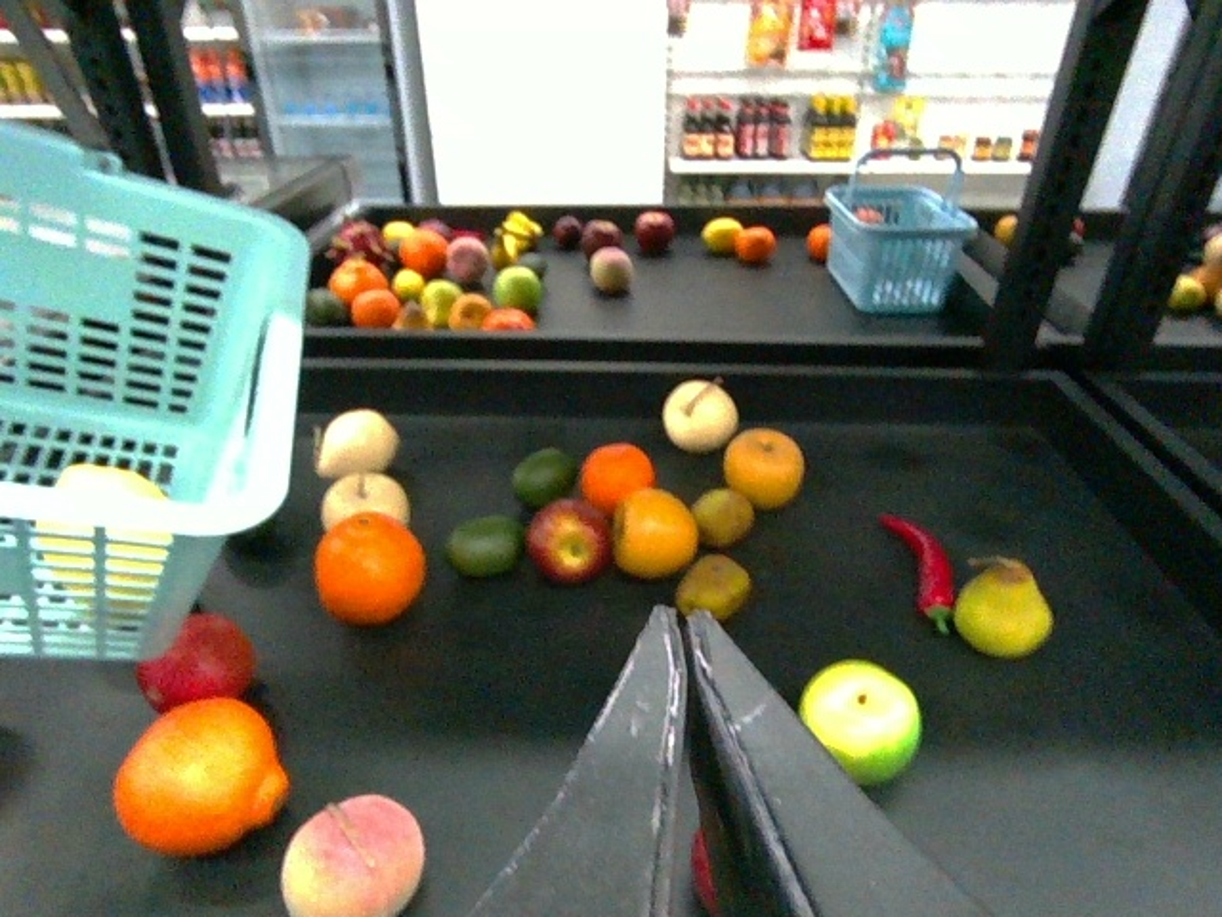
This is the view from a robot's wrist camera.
How much is the width of the red apple at pixel [566, 539]? -> 81 mm
Range to the red apple at pixel [566, 539]? -> 725 mm
Which of these two is further from the camera: the peach, the pear? -> the pear
For the red chilli and the green apple at pixel [860, 721], which is farther from the camera? -> the red chilli
Depth of the basket from the viewer? -> 568 mm
